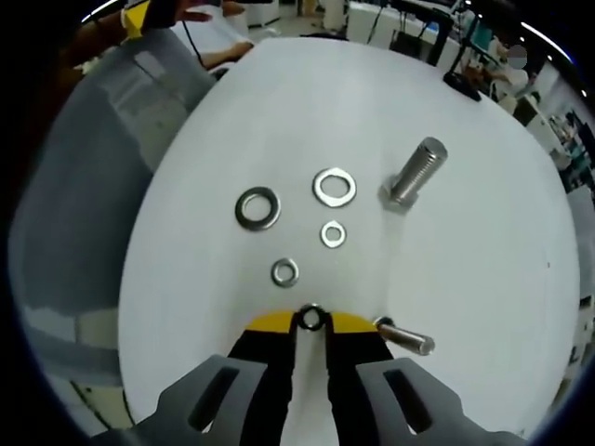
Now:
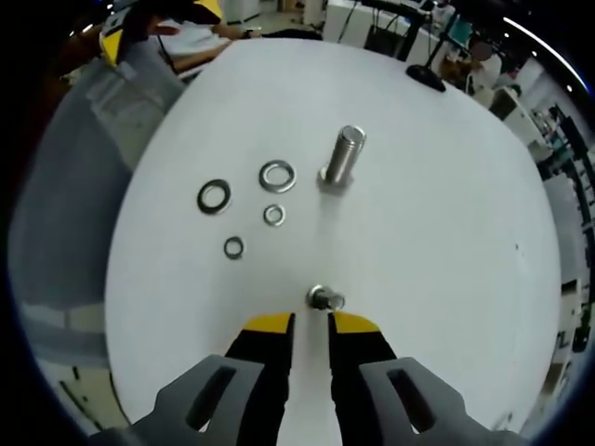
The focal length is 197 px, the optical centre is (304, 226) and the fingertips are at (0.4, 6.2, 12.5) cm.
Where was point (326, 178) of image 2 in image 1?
[391, 194]
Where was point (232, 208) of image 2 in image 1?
[280, 222]
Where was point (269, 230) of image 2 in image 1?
[327, 252]
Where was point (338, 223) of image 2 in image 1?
[400, 242]
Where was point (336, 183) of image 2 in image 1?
[401, 199]
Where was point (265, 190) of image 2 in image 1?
[319, 202]
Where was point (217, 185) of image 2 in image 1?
[260, 194]
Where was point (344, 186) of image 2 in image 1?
[409, 203]
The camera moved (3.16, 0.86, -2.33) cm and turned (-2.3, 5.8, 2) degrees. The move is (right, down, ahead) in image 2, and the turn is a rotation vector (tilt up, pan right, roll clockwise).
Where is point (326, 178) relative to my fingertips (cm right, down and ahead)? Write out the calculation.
Match in image 1: (391, 194)
Lens distortion: too large to triangulate
Depth ≈ 16.8 cm
Right of the camera = (x − centre x) × depth / focal length = (326 − 304) × 16.8 / 197 = 1.9 cm
Down from the camera = (y − centre y) × depth / focal length = (178 − 226) × 16.8 / 197 = -4.1 cm
From the fingertips = (right, down, depth) − fingertips = (1.9, -4.1, 16.8) − (0.4, 6.2, 12.5) = (1.5, -10.3, 4.3) cm
If I closed now, would that point be between the fingertips? no
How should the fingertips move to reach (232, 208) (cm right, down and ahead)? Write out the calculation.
Match in image 1: (280, 222)
Lens distortion: too large to triangulate
Depth ≈ 16.5 cm
Right of the camera ≈ -6.3 cm
Down from the camera ≈ -1.6 cm
From the fingertips = (right, down, depth) − fingertips = (-6.3, -1.6, 16.5) − (0.4, 6.2, 12.5) = (-6.7, -7.8, 4.0) cm
If I closed now, would that point be between the fingertips? no
